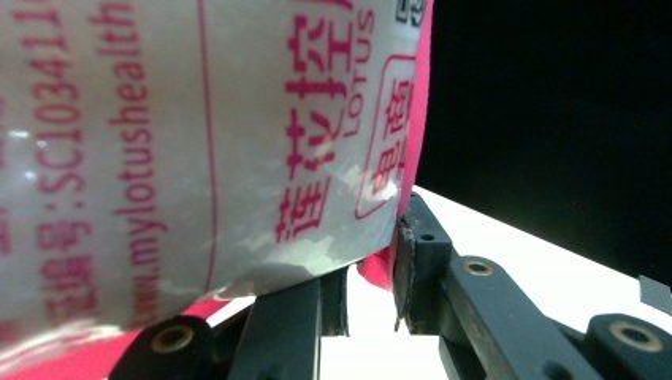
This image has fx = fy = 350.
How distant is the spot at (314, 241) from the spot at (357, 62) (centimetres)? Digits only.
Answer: 3.3
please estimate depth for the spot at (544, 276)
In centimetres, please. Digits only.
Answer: 26.4
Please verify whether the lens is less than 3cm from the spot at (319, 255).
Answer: No
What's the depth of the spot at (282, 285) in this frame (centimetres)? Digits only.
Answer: 6.5
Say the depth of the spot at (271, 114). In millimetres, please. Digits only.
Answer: 48
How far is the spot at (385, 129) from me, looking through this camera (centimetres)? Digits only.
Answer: 6.2
